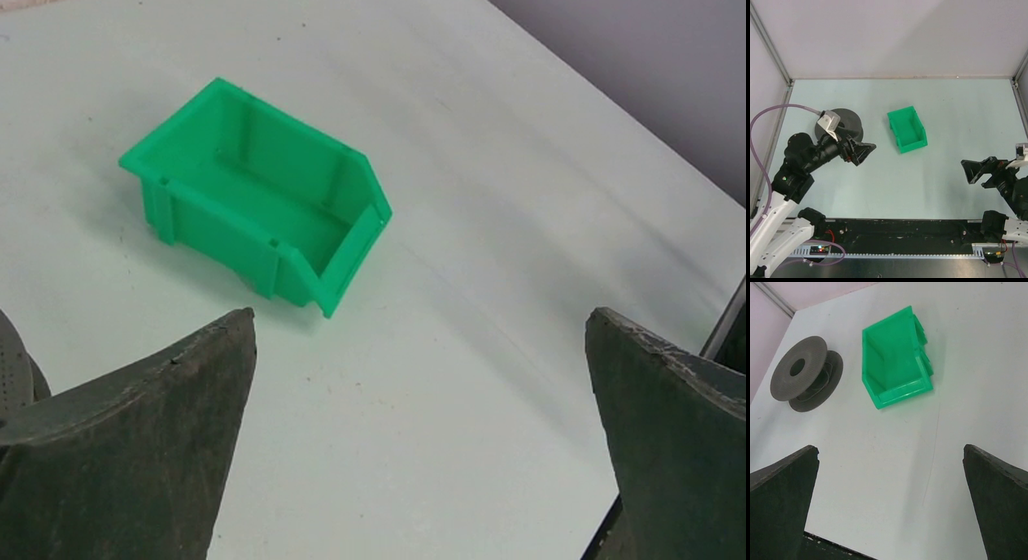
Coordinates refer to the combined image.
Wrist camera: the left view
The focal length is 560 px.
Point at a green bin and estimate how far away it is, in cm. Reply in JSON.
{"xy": [222, 229], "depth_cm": 40.7}
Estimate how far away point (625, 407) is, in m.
0.118
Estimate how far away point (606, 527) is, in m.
0.431
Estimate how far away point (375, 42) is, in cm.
68.5
